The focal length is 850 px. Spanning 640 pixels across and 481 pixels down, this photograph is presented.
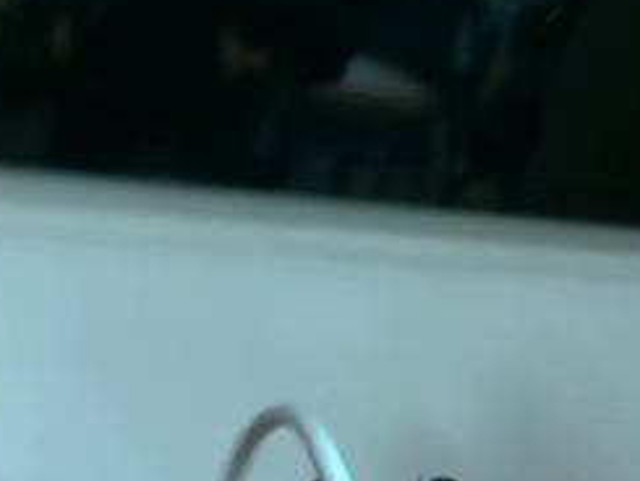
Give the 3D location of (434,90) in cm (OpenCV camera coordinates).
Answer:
(10.2, -13.2, 74.0)

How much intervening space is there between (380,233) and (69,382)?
0.262 meters

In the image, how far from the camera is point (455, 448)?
0.796 metres

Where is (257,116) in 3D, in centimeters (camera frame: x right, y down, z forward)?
(-5.0, -10.2, 70.4)

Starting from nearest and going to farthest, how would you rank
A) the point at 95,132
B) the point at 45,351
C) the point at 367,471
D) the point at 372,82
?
the point at 45,351 → the point at 95,132 → the point at 372,82 → the point at 367,471

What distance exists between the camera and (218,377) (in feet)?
2.237

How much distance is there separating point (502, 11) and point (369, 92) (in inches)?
5.42

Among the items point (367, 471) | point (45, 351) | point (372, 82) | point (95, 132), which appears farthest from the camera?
point (367, 471)

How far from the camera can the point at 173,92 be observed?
0.678m

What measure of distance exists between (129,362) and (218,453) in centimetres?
12.0

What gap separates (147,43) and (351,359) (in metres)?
0.301

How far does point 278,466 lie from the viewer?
29.11 inches

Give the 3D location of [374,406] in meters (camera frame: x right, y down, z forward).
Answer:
(0.049, 0.144, 0.743)

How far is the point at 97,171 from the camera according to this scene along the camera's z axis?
0.682 meters

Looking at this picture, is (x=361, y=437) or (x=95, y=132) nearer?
(x=95, y=132)

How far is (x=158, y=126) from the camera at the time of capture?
2.244ft

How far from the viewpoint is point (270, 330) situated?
678mm

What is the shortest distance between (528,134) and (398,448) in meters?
0.314

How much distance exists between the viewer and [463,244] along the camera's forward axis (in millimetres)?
710

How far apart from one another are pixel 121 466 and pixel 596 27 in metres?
0.559

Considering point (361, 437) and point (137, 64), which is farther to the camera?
point (361, 437)

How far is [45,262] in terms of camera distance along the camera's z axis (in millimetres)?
599
